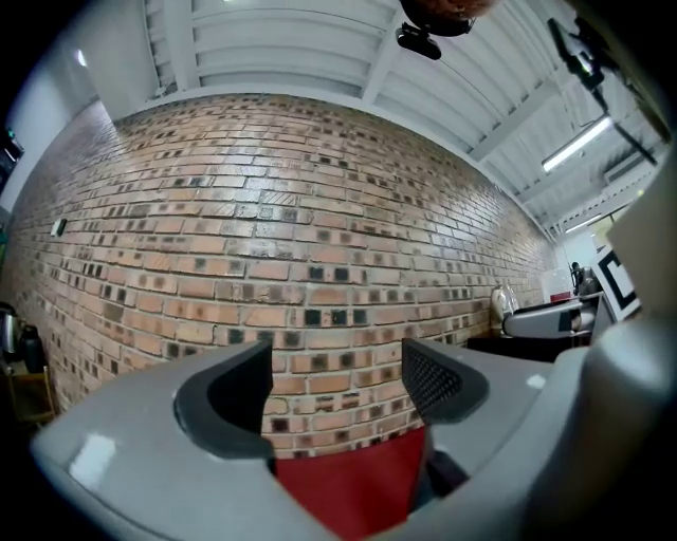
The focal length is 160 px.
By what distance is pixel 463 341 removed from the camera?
482mm
